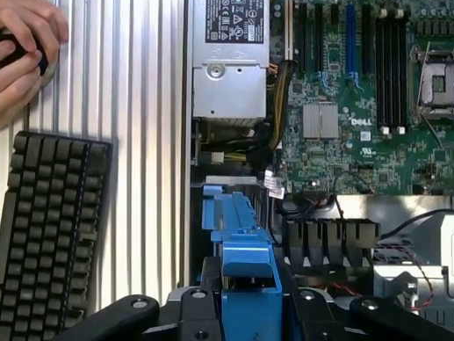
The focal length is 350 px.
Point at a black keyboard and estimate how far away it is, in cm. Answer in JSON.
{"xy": [58, 174], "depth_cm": 42.2}
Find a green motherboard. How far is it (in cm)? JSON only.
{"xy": [394, 95], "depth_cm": 43.4}
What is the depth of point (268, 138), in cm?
36.9
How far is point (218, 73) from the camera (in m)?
0.295
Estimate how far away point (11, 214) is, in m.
0.420
